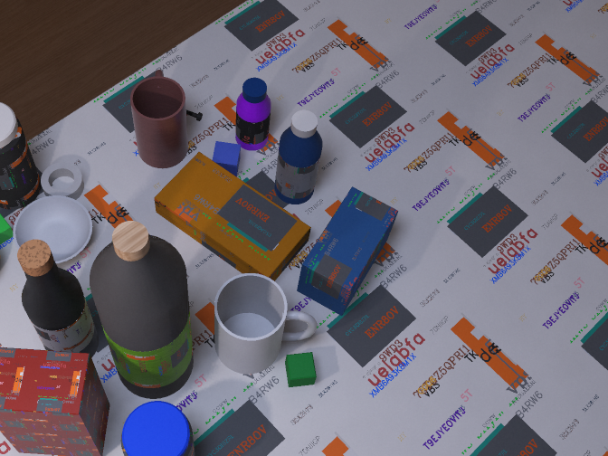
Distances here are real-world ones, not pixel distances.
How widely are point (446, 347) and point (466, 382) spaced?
46 millimetres

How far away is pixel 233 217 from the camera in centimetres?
101.9

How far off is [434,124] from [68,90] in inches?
53.78

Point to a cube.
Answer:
(227, 156)

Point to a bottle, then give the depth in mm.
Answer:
(144,310), 733 mm

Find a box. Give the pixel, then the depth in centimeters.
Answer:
(47, 402), 76.0 centimeters

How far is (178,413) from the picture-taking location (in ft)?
2.736

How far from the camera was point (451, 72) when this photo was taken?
3.955 feet

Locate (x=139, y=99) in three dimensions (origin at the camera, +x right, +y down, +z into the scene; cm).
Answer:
(-20.5, -16.0, 103.9)

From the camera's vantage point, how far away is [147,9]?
239.1 cm

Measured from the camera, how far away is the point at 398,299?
102.9cm

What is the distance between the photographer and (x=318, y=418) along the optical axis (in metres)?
0.949

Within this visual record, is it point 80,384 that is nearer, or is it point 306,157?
point 80,384

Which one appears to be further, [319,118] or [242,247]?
[319,118]

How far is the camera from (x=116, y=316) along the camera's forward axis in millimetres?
738

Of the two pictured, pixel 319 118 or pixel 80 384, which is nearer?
pixel 80 384

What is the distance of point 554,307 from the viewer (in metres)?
1.043

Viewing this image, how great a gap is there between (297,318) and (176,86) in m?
0.332

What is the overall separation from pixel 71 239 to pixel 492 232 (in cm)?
53.3

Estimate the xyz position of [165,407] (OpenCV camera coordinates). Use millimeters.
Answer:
(-139, 180, 835)
